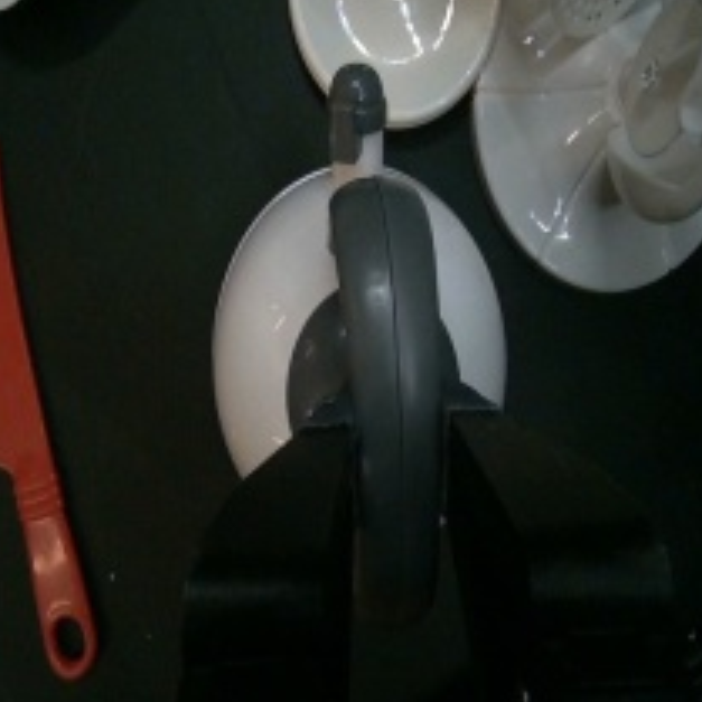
the spot at pixel (307, 112) camera depth: 9.2 in
estimated depth of the spot at pixel (5, 357): 9.4 in
depth at the spot at pixel (545, 317): 9.0 in
the spot at pixel (112, 619) distance to camera: 9.5 in
the spot at pixel (592, 142) camera range: 8.6 in
